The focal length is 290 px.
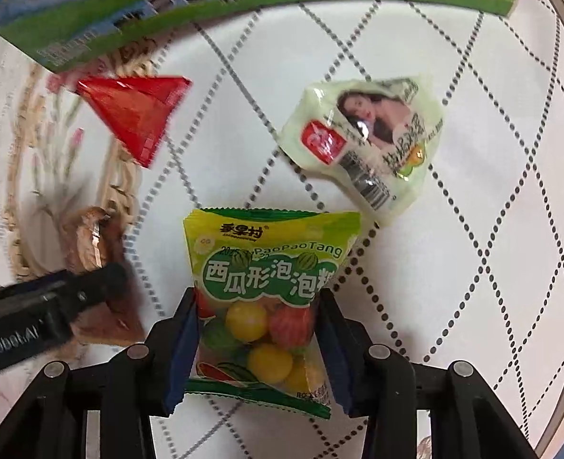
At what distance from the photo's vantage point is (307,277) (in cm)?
10.3

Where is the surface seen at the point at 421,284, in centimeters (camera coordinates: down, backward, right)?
(2.6, -12.8, 6.7)

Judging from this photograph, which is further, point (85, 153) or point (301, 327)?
point (85, 153)

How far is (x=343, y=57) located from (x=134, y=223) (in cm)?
15.1

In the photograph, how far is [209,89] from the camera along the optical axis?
0.145 metres

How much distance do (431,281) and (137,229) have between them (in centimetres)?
16.2

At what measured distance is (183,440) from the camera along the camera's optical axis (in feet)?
0.510

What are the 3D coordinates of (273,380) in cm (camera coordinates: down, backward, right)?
(6.0, -10.5, -0.2)

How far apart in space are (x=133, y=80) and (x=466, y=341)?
24.6cm

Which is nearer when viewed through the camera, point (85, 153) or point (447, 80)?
point (447, 80)

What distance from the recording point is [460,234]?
0.408 ft

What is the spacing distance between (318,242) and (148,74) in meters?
0.152

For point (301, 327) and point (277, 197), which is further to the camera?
point (277, 197)

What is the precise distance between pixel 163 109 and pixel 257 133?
62 mm

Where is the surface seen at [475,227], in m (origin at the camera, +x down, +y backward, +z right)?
(0.000, -0.122, 0.096)

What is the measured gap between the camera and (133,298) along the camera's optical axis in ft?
0.520

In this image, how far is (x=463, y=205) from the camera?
12.3 centimetres

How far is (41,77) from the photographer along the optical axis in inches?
7.30

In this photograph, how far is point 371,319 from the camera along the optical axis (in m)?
0.131

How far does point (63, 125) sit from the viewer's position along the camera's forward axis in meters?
0.177
